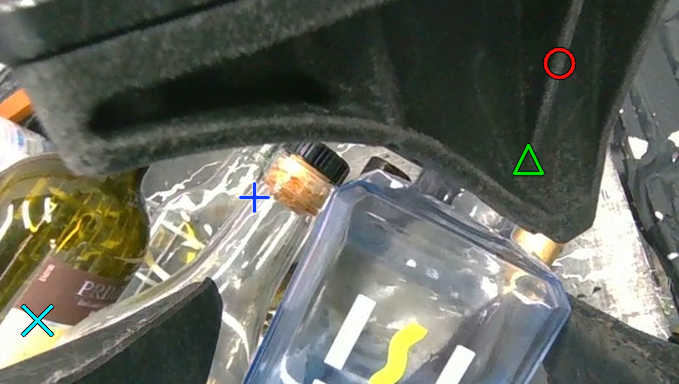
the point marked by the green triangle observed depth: 10.7 cm
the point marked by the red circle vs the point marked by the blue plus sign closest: the point marked by the red circle
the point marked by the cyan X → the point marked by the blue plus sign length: 10.9 cm
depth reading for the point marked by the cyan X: 23.7 cm
